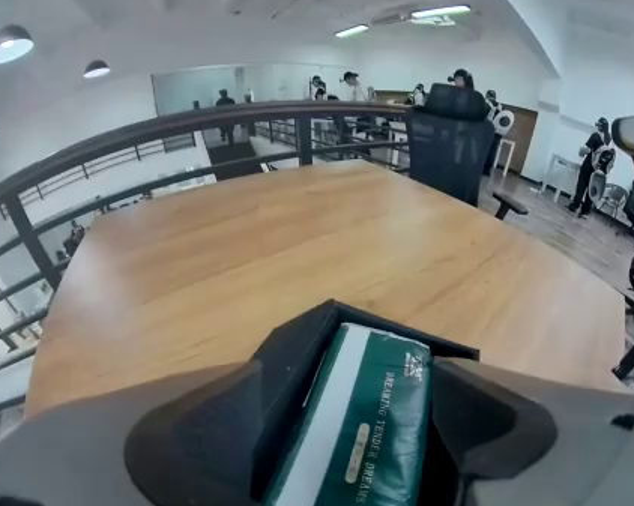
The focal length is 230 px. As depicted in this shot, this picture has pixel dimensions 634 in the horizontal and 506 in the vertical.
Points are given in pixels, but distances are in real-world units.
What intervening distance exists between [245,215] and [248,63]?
6885 mm

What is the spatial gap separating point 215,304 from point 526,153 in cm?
567.0

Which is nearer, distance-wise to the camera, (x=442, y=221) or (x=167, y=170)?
(x=442, y=221)

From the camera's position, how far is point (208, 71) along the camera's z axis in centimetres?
473.6

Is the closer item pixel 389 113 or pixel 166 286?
pixel 166 286

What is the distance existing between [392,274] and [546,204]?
14.042ft

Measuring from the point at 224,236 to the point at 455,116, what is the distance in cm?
123.4

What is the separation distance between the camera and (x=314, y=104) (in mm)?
936

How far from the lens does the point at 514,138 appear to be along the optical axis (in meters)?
3.355

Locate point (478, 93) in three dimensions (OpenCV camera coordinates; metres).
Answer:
(0.815, -0.847, 0.858)

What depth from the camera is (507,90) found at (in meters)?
3.099

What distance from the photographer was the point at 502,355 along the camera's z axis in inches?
8.32

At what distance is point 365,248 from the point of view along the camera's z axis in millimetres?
401

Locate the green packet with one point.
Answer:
(353,466)

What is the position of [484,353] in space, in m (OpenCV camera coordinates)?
(0.201, 0.125, 0.218)

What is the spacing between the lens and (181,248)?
1.381ft

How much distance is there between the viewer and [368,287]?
1.058 feet
